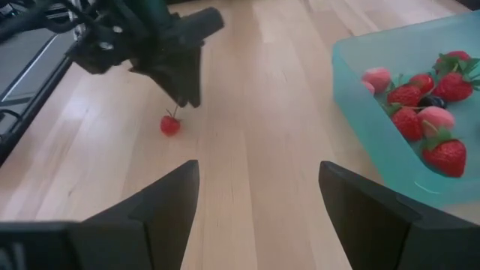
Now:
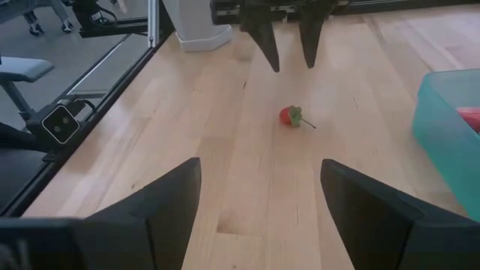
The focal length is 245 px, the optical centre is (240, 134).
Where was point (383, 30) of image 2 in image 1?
[310, 0]
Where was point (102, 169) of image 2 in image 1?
[33, 182]
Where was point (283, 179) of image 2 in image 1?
[218, 161]
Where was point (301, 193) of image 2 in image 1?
[235, 172]
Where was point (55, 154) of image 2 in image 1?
out of view
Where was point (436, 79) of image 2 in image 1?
[345, 46]
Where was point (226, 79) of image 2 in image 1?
hidden
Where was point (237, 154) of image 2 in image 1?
[173, 143]
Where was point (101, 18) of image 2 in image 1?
[13, 11]
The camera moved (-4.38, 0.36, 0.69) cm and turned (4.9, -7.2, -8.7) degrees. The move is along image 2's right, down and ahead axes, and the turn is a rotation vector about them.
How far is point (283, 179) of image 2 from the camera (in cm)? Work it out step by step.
Same point in image 1: (218, 161)
Lens distortion: small
Corrected for the turn = (218, 161) rotated by (-4.9, 7.2, 8.7) degrees = (243, 181)
Disparity in x = 243 - 283 = -40 px
Pixels from centre = 243 - 240 = 3 px
Depth = (focal length * move right - pixels from centre * move ahead) / disparity = (245 * (-4.38) - 3 * 0.69) / (-40) = (-1073.1 - 2.07) / (-40) = -1075.17 / (-40) = 26.9 cm
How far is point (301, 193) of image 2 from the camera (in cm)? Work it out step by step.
Same point in image 1: (235, 172)
Lens distortion: small
Corrected for the turn = (235, 172) rotated by (-4.9, 7.2, 8.7) degrees = (259, 195)
Disparity in x = 259 - 301 = -42 px
Pixels from centre = 259 - 240 = 19 px
Depth = (focal length * move right - pixels from centre * move ahead) / disparity = (245 * (-4.38) - 19 * 0.69) / (-42) = (-1073.1 - 13.11) / (-42) = -1086.21 / (-42) = 25.9 cm
